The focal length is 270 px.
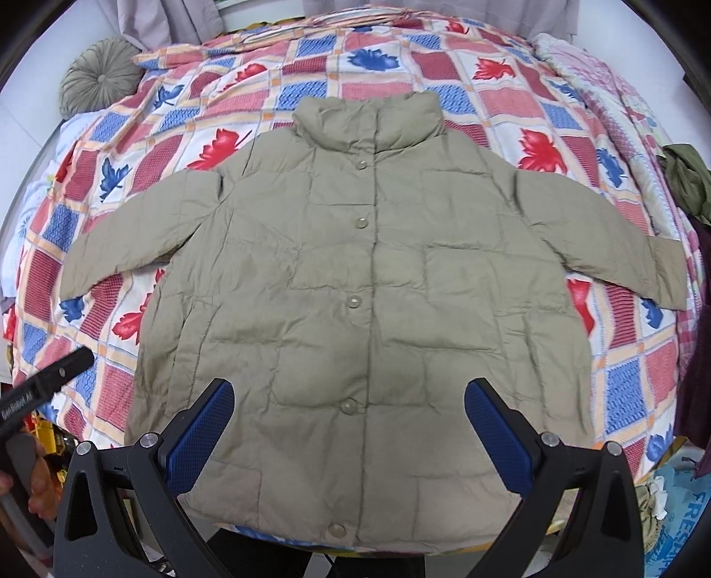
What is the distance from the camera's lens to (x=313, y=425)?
227 mm

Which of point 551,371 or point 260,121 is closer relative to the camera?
point 551,371

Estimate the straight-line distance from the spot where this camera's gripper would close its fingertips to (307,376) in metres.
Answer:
0.124

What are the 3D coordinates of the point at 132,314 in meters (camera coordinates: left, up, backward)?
(0.328, -0.017, -0.319)

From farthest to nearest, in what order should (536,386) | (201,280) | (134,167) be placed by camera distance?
(134,167)
(201,280)
(536,386)

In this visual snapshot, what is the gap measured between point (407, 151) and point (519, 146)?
8.62 inches

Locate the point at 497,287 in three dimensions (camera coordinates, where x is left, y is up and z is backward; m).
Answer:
(-0.163, 0.017, -0.265)

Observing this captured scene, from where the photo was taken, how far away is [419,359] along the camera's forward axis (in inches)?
9.85

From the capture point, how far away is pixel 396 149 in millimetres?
343

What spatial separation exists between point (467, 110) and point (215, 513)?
27.89 inches

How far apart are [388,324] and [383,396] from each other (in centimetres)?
7.0

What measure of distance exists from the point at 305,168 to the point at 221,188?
0.127 meters

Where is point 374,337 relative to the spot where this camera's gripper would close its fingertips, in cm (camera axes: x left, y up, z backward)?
(-2.5, 0.4, -13.1)

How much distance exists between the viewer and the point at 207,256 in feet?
1.001

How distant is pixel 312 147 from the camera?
0.355 metres

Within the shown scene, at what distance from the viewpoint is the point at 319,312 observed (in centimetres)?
26.9

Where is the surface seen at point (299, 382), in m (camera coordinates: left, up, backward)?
(0.045, -0.072, -0.242)

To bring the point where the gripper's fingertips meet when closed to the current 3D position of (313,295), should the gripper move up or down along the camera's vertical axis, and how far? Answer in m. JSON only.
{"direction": "up", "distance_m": 0.045}

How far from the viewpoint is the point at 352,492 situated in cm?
19.4

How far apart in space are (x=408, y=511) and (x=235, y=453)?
0.172 m

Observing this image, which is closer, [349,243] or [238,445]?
[238,445]

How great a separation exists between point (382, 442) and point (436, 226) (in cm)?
24.0

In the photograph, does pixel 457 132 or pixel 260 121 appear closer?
pixel 457 132

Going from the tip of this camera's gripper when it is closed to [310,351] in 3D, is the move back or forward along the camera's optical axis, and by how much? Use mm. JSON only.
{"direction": "forward", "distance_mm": 122}

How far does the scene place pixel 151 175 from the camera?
1.261 ft

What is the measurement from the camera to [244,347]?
261 mm

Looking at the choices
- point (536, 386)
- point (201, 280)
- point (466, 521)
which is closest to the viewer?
point (466, 521)
